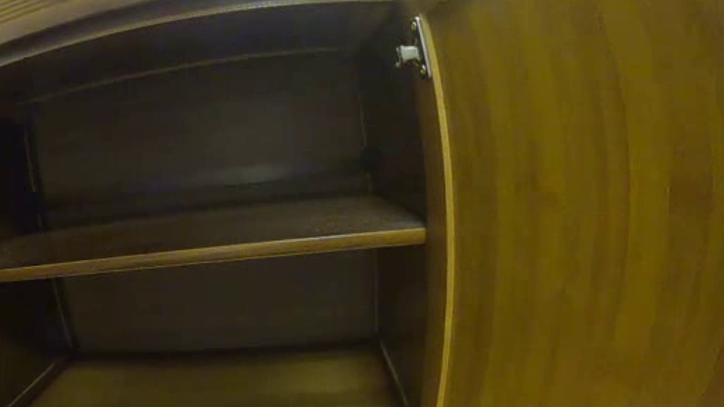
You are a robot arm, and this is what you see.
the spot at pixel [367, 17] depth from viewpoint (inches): 14.7
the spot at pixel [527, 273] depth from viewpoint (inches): 8.9
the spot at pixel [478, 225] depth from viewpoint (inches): 11.0
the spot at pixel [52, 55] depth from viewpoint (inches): 11.8
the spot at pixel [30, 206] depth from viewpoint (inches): 19.6
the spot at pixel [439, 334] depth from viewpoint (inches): 13.1
